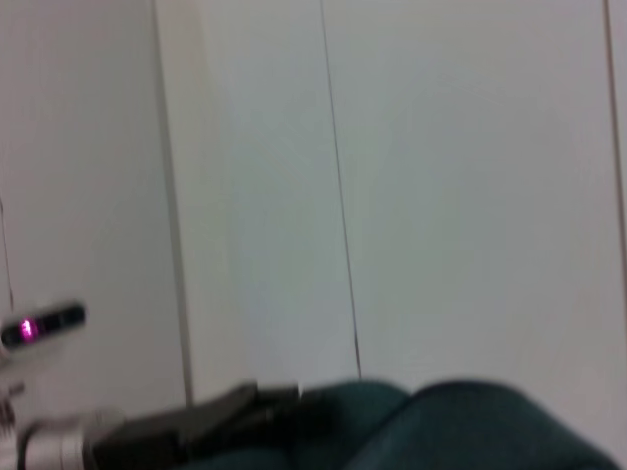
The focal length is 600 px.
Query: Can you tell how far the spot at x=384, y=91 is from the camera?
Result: 611 mm
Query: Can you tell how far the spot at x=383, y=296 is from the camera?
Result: 655 mm
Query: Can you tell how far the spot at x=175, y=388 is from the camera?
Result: 1244 mm
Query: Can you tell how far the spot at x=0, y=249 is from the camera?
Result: 1102 mm
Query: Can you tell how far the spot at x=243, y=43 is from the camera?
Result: 857 mm
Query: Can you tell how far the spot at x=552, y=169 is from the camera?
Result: 458 mm
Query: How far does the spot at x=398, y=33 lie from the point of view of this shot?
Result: 583 mm
